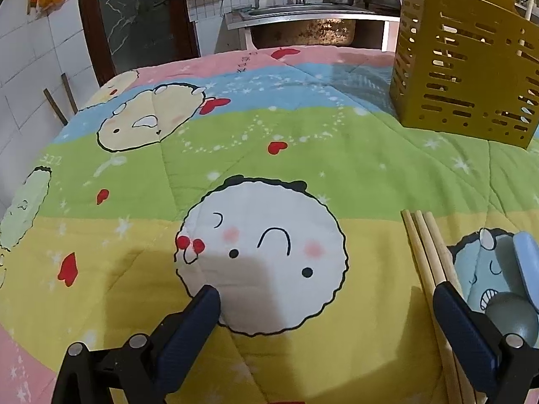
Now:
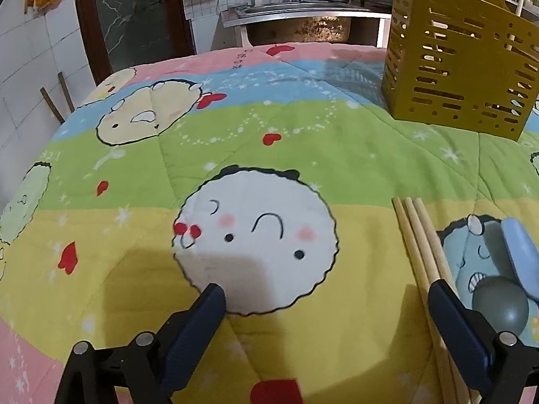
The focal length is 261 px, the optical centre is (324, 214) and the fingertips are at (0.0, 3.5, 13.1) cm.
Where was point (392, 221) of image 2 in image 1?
[401, 236]
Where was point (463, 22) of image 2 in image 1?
[474, 27]
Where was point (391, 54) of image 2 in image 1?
[400, 59]
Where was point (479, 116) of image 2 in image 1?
[489, 123]
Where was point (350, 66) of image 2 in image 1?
[357, 71]
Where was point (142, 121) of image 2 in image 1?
[143, 126]
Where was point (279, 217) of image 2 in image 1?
[285, 232]
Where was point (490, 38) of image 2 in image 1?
[501, 43]
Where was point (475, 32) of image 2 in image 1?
[486, 37]
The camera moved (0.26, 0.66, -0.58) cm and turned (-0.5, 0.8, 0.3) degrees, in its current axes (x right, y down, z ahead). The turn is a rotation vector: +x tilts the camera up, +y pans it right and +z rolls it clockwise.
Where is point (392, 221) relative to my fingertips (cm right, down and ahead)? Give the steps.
Same point in image 1: (401, 236)
Lens distortion: small
With the camera's turn undone = (401, 236) rotated by (0.5, -0.8, -0.3) degrees = (397, 233)
Disparity in y = 233 - 221 = 12 px
Pixels from centre = 233 - 214 = 19 px
Depth = (focal length · move down - pixels from centre · move ahead) / disparity = (261 · 0.66 - 19 · (-0.58)) / 12 = (172.26 - (-11.02)) / 12 = 183.28 / 12 = 15.3 cm
Right of the camera = (x - centre x) · depth / focal length = (392 - 324) · 15.3 / 261 = 4.0 cm
Down from the camera = (y - centre y) · depth / focal length = (221 - 214) · 15.3 / 261 = 0.4 cm
Offset = (right, down, depth) - fingertips = (4.0, 0.4, 15.3) - (0.0, 3.5, 13.1) = (4.0, -3.1, 2.2) cm
Would closing now pinch that exact spot? no
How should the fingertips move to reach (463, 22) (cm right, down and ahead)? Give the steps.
Same point in image 1: (474, 27)
Lens distortion: too large to triangulate
Depth by eye ≈ 13.9 cm
Right of the camera ≈ 10.8 cm
Down from the camera ≈ -15.0 cm
Offset = (right, down, depth) - fingertips = (10.8, -15.0, 13.9) - (0.0, 3.5, 13.1) = (10.8, -18.5, 0.8) cm
Would closing now pinch that exact spot? no
